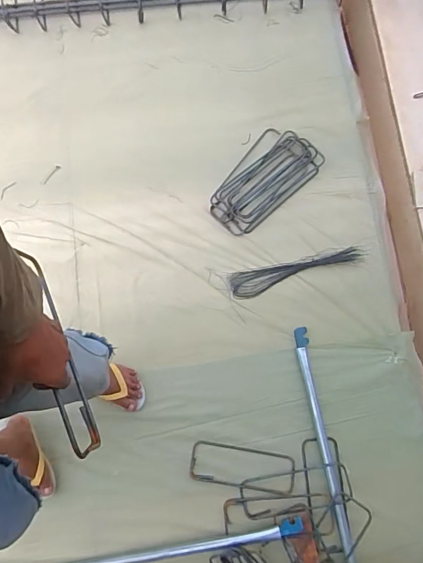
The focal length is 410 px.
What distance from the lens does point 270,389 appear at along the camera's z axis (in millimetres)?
1249

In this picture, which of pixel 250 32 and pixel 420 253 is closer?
pixel 420 253

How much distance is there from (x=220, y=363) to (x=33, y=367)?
0.865 m

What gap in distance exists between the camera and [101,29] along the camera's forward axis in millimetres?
1563

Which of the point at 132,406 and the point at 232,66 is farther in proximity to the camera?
the point at 232,66

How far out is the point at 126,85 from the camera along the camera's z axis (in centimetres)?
151.7

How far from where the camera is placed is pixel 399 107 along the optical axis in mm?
1503

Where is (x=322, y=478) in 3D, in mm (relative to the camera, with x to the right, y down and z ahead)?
(320, 566, 1175)

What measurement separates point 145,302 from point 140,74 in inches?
33.96

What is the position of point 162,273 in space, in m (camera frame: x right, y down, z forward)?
(-0.161, -0.026, 1.351)

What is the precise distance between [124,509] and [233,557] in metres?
0.334

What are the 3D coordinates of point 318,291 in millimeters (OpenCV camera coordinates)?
(349, 32, 1331)

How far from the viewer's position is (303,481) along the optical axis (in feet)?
3.878

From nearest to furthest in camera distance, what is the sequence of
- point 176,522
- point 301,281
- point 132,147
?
1. point 176,522
2. point 301,281
3. point 132,147

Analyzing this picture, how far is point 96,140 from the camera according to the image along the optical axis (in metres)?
1.475

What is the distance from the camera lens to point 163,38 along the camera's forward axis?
156.6 cm

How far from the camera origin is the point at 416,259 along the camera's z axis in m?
1.409

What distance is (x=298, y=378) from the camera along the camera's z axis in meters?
1.270

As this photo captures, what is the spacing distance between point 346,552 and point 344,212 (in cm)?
101.6

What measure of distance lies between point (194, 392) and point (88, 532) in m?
0.494

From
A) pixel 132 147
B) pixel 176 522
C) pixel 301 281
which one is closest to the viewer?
pixel 176 522

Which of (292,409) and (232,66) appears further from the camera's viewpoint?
(232,66)

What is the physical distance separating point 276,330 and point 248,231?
1.110 feet
